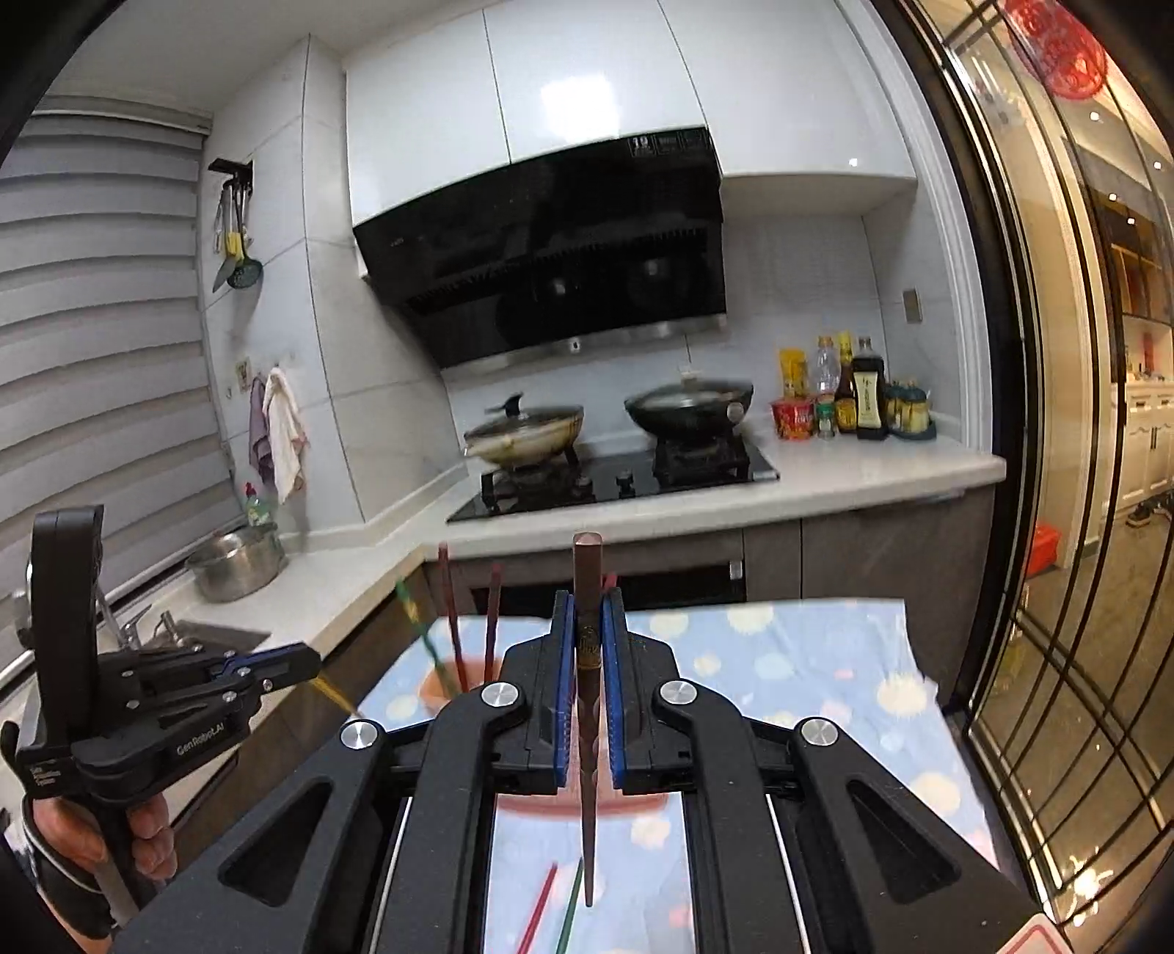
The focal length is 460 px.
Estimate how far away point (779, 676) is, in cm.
44.9
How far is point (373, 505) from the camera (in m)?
1.007
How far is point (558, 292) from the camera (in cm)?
115.4
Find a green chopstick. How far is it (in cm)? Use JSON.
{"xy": [438, 667], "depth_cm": 35.6}
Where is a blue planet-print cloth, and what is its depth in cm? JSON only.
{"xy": [837, 660], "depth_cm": 44.4}
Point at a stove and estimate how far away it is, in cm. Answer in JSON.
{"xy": [670, 468], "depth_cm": 106.7}
